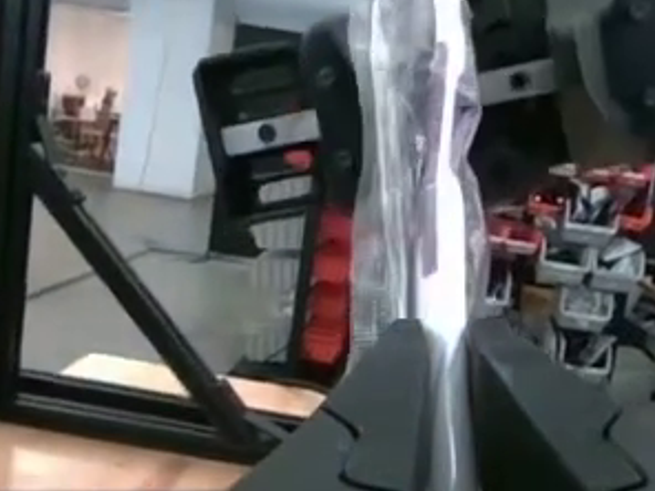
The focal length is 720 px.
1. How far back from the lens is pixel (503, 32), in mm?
220 mm
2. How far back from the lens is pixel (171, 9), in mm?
4930 mm
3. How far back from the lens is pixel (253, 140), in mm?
233 mm
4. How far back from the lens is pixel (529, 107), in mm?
216 mm
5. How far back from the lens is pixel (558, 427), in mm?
69 mm
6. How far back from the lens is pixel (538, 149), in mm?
224 mm
